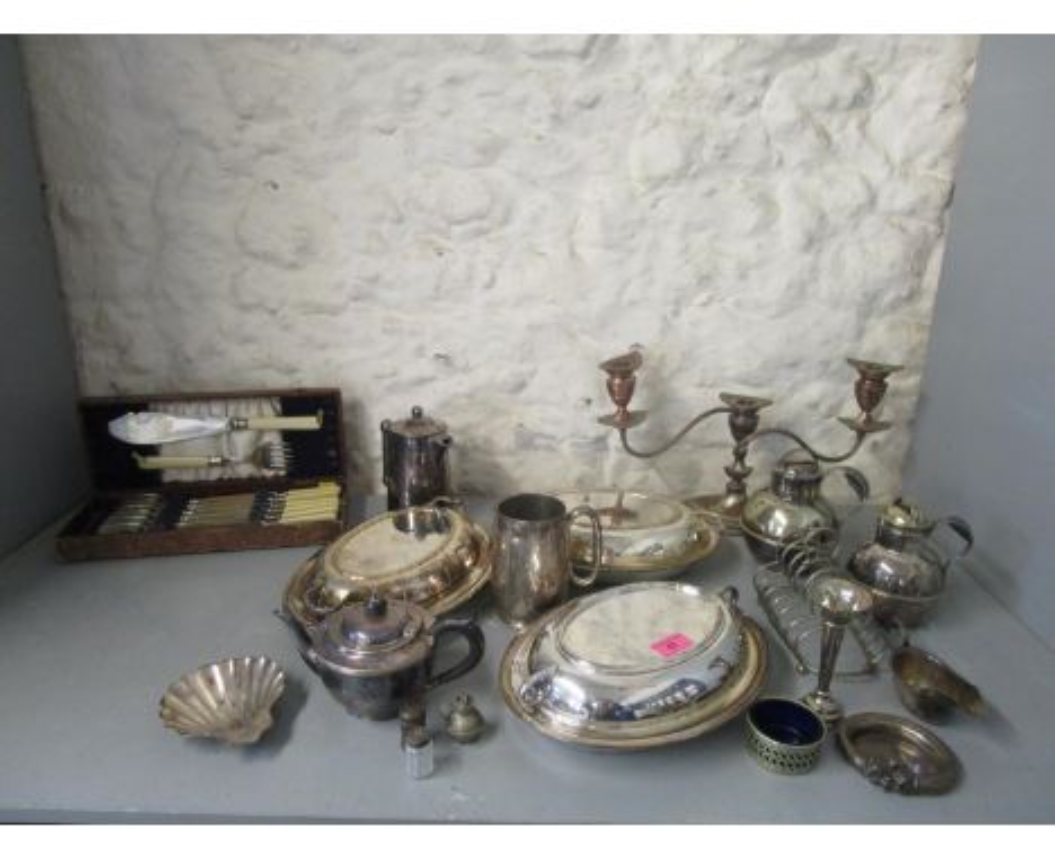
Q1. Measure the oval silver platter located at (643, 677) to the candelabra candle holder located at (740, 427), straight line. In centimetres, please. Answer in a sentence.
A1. The oval silver platter located at (643, 677) and the candelabra candle holder located at (740, 427) are 49.2 centimetres apart.

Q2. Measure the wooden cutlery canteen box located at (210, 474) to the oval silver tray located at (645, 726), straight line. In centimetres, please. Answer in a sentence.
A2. The wooden cutlery canteen box located at (210, 474) and the oval silver tray located at (645, 726) are 78.8 centimetres apart.

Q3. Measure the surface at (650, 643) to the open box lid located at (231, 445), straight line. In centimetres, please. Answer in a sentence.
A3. The surface at (650, 643) and the open box lid located at (231, 445) are 72.0 centimetres apart.

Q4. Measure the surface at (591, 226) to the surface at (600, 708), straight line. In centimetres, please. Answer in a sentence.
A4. The surface at (591, 226) and the surface at (600, 708) are 72.4 centimetres apart.

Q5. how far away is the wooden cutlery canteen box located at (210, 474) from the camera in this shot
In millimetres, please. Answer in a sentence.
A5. From the lens, the wooden cutlery canteen box located at (210, 474) is about 1340 millimetres away.

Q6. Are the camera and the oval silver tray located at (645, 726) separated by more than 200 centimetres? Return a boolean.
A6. False

